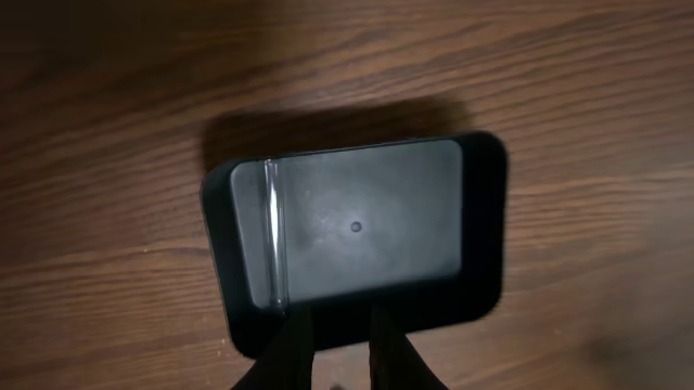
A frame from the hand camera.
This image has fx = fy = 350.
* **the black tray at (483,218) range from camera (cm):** 25
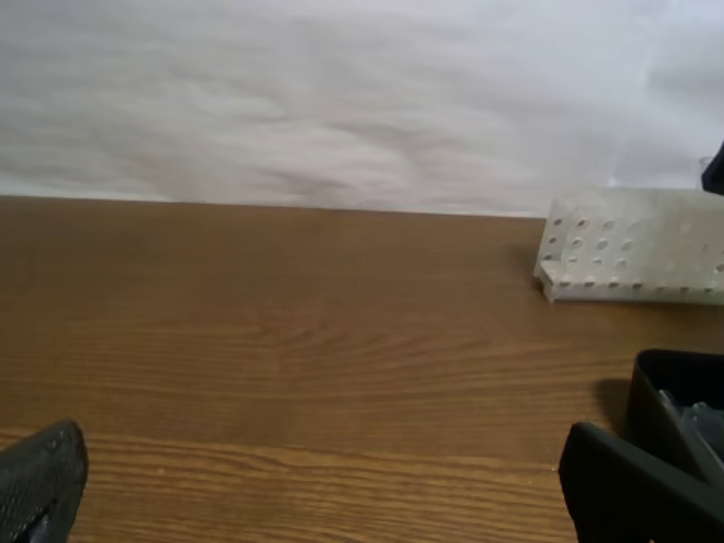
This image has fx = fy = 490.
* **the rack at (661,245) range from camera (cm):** 45
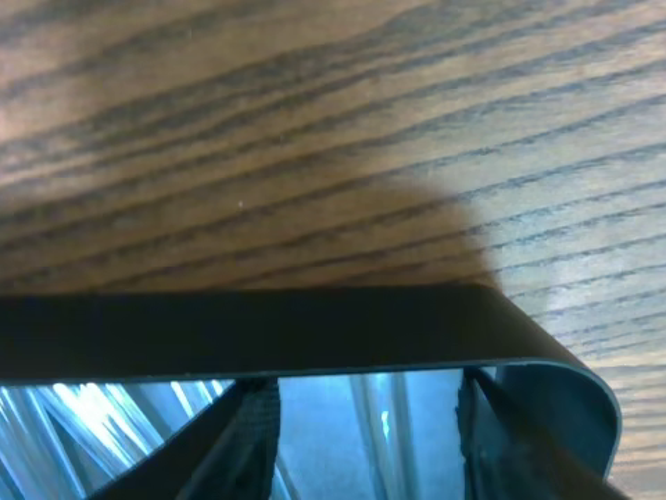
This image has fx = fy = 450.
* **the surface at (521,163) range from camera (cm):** 11
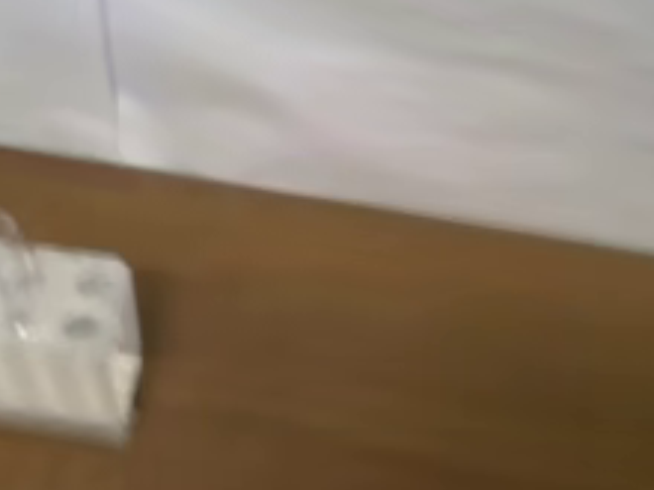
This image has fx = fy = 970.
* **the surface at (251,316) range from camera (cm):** 56
